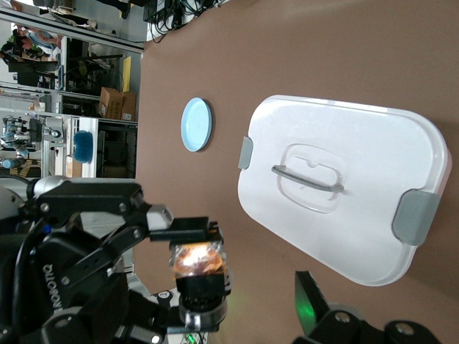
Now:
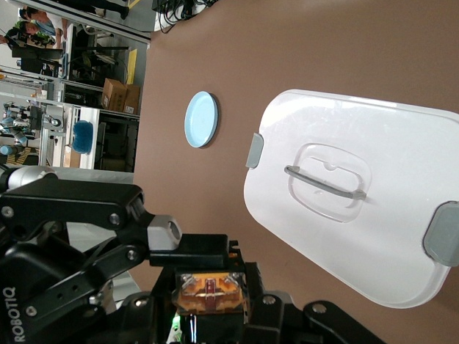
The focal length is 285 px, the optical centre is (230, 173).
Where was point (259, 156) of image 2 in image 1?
[250, 158]
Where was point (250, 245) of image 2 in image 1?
[251, 240]
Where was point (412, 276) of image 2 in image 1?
[385, 256]
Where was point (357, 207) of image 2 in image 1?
[336, 199]
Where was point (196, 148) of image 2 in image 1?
[193, 152]
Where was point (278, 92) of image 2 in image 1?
[264, 97]
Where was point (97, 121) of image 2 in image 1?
[96, 130]
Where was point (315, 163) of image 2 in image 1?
[299, 162]
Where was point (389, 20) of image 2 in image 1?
[361, 26]
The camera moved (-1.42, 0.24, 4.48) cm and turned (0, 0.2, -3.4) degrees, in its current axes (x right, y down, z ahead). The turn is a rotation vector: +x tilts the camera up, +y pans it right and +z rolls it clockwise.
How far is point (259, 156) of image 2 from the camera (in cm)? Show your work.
Match in image 1: (250, 158)
Lens distortion: small
Without the rotation = (250, 158) rotated by (0, -0.2, 3.4) degrees = (250, 159)
Parallax in x = 250 - 259 = -9 px, too small to triangulate
Depth by eye ~ 51.1 cm
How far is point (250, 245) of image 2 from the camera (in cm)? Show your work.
Match in image 1: (251, 240)
Lens distortion: small
Without the rotation = (251, 240) rotated by (0, -0.2, 3.4) degrees = (246, 241)
Parallax in x = 246 - 250 = -4 px, too small to triangulate
Depth by eye ~ 75.2 cm
